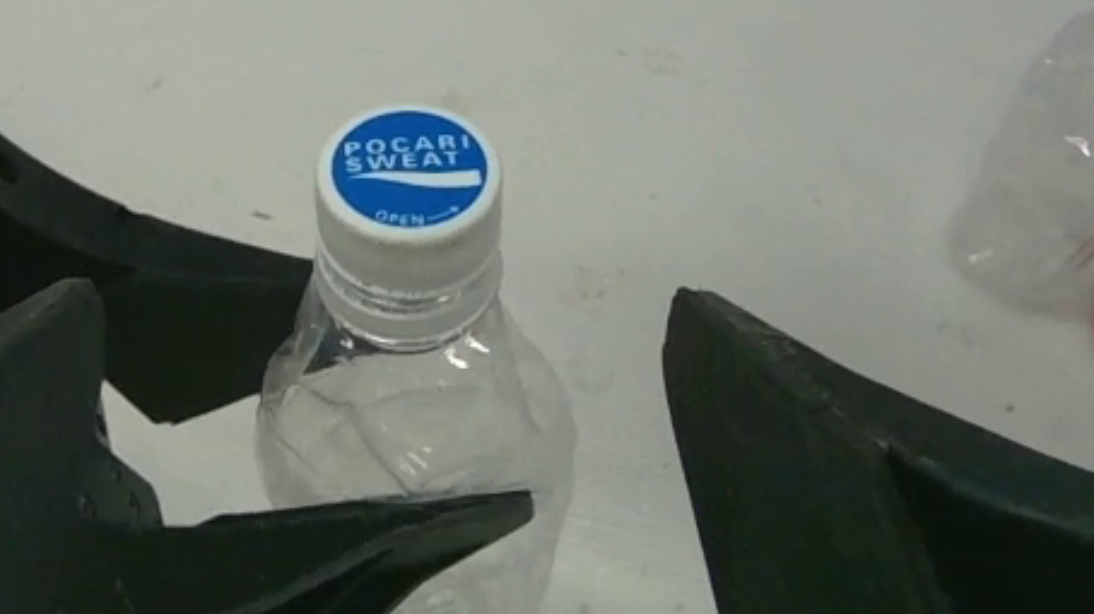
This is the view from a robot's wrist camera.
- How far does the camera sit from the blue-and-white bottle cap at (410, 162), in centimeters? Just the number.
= 16.5
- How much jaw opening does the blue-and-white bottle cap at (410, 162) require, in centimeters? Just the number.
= 2.8
